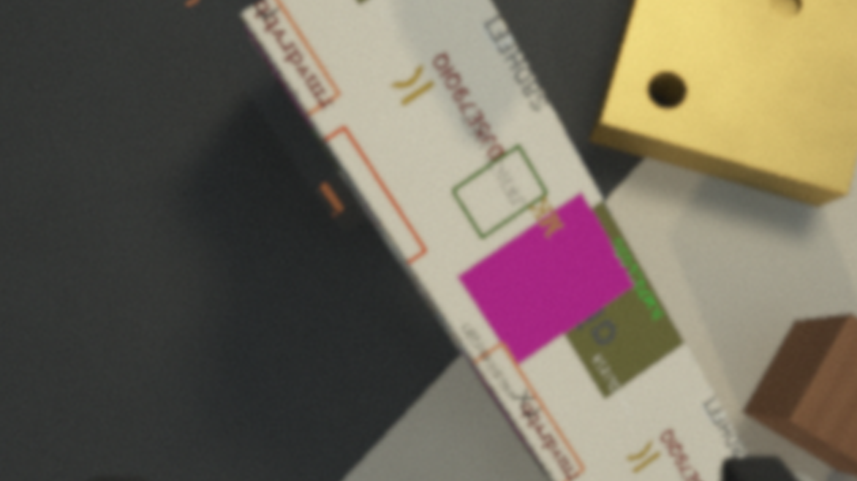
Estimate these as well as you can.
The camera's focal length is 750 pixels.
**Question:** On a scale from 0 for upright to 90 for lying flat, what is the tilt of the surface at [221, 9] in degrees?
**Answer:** 90

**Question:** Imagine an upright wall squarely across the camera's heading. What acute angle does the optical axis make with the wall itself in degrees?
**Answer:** 9

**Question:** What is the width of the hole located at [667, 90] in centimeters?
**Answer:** 1.3

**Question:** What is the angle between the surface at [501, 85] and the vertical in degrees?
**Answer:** 68

